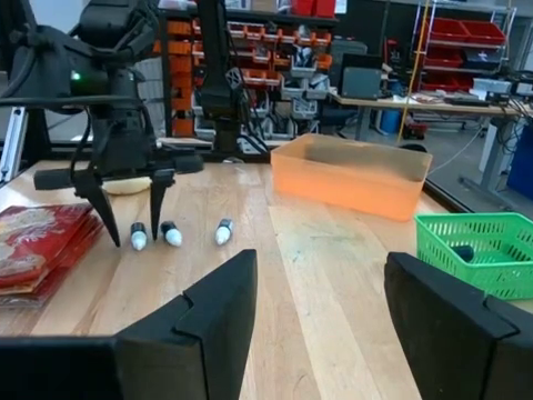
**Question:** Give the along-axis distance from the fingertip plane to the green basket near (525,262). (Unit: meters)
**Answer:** 0.22 m

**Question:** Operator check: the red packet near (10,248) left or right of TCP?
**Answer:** Left

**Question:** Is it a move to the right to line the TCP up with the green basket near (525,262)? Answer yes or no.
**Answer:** Yes

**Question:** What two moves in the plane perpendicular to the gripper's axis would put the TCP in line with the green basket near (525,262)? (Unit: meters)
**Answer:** 0.23 m right, 0.13 m down

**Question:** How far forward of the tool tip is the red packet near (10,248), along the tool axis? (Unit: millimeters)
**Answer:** 210 mm

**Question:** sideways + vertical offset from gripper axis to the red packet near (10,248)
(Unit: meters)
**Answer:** 0.28 m left, 0.11 m down

